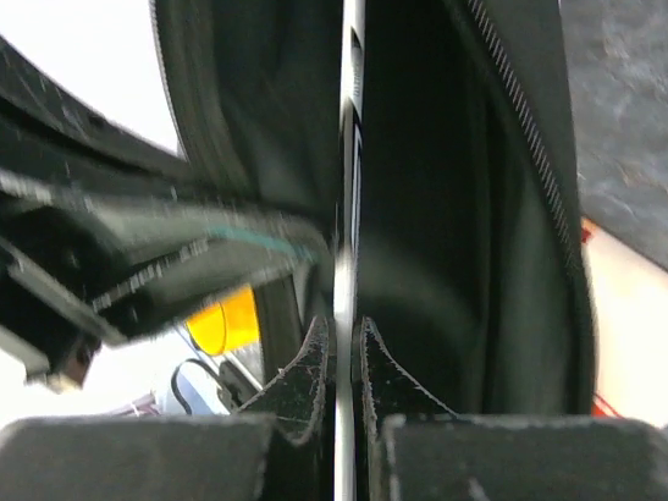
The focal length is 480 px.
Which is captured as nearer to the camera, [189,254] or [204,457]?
[204,457]

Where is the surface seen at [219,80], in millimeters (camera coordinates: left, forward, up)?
(34, 146, 51)

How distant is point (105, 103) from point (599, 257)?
1.829 feet

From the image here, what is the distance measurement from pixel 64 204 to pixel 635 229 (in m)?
0.26

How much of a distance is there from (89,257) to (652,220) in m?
0.26

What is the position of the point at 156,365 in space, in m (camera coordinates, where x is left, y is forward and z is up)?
(0.300, 0.818, -0.196)

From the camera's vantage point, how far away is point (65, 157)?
14.0cm

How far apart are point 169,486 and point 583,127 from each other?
0.928 ft

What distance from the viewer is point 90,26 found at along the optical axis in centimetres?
53.5

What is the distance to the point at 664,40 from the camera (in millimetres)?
223

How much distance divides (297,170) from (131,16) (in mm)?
508

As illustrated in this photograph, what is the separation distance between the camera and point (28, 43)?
20.04 inches

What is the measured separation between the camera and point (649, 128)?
0.23 m

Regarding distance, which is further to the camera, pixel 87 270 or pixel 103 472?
pixel 87 270

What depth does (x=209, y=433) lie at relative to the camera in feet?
0.11

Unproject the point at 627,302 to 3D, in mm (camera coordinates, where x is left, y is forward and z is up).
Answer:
(-162, 254, -29)

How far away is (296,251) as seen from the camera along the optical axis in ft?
0.54

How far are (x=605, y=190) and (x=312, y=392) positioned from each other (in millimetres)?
235

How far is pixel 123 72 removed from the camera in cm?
57.5

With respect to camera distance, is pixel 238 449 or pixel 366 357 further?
pixel 366 357

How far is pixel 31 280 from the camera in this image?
0.15 meters

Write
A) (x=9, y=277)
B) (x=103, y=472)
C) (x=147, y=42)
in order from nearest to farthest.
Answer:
(x=103, y=472) → (x=9, y=277) → (x=147, y=42)

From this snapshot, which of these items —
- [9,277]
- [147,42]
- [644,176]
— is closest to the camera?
[9,277]
